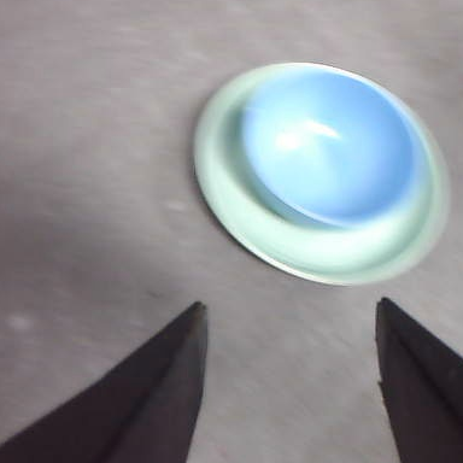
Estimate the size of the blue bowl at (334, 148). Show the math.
True size ≈ 13.3 cm
Edges: (293, 69), (366, 220)
Apparent size = √((366 - 293)² + (220 - 69)²) = 168 px
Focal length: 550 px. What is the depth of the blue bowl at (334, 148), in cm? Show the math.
Distance = focal length × true size / apparent size = 550 × 13.3 / 168 = 43.5 cm
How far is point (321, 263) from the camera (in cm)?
41.2
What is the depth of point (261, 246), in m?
0.397
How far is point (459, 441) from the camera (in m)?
0.076
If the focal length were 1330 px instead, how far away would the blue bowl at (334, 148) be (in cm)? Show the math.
Distance = focal length × true size / apparent size = 1330 × 13.3 / 168 = 105.3 cm
